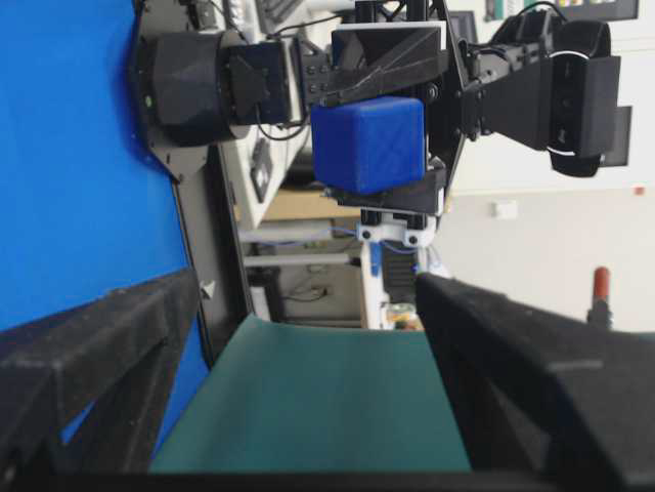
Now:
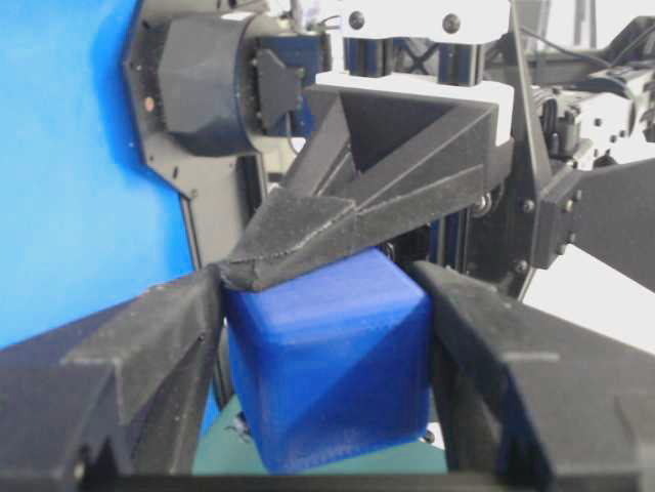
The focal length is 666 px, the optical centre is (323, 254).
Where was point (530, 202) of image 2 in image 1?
[459, 92]
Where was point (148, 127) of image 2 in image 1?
[148, 120]
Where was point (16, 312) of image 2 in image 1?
[68, 259]
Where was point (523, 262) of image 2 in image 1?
[458, 129]
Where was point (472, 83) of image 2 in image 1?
[424, 19]
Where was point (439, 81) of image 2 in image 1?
[407, 20]
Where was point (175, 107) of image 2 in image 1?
[167, 104]
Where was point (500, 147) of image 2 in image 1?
[443, 51]
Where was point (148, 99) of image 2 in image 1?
[147, 98]
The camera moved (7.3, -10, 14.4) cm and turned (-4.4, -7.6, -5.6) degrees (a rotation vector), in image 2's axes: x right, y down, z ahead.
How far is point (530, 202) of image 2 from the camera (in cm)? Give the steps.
Same point in image 1: (459, 92)
Lens distortion: small
Corrected for the turn = (459, 92) rotated by (4.4, 7.6, 5.6) degrees = (577, 49)
Shift in y = 49 - 202 = -153 px
Pixels from centre = 49 - 254 = -205 px
Depth = (focal length * move down - pixels from centre * move ahead) / shift = (666 * (-10) - (-205) * 14.4) / (-153) = (-6660 - (-2952)) / (-153) = -3708 / (-153) = 24.2 cm
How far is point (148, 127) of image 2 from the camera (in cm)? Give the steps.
Same point in image 1: (148, 120)
Lens distortion: small
Corrected for the turn = (148, 120) rotated by (4.4, 7.6, 5.6) degrees = (253, 58)
Shift in x = 253 - 148 = 105 px
Pixels from centre = 253 - 323 = -70 px
Depth = (focal length * move right - pixels from centre * move ahead) / shift = (666 * 7.3 - (-70) * 14.4) / 105 = (4861.8 - (-1008)) / 105 = 5869.8 / 105 = 55.9 cm
